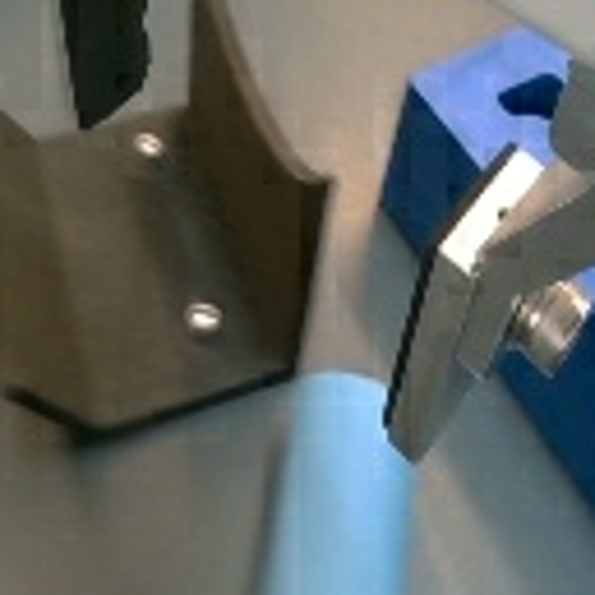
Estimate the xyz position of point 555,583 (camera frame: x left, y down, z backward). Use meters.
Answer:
(-0.086, 0.072, -0.248)

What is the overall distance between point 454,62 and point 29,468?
20.2 cm

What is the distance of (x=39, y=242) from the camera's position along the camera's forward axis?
26.9 centimetres

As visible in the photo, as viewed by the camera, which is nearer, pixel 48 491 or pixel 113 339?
pixel 48 491

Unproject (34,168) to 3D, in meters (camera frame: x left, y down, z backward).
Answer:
(0.110, -0.041, -0.294)

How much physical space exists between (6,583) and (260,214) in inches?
5.08

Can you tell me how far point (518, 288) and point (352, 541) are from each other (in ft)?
0.380

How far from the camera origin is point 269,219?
0.257 metres

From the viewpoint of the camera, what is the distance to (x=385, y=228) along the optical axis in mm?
322

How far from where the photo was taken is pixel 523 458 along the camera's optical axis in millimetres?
271

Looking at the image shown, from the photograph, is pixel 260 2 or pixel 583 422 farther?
pixel 260 2

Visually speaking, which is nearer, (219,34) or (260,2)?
(219,34)

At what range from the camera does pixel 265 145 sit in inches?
9.82

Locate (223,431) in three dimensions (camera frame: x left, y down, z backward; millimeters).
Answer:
(27, 36, -258)

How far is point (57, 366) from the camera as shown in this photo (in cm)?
23.7

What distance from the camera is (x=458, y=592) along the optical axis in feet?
0.789

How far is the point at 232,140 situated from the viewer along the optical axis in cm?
27.9

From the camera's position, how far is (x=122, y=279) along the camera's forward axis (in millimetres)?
277

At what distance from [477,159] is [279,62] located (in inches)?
5.27

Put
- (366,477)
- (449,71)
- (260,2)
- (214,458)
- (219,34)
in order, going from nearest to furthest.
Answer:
(366,477), (214,458), (219,34), (449,71), (260,2)

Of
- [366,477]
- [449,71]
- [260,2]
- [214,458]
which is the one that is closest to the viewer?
[366,477]

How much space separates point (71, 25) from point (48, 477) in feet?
0.415

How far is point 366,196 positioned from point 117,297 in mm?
120
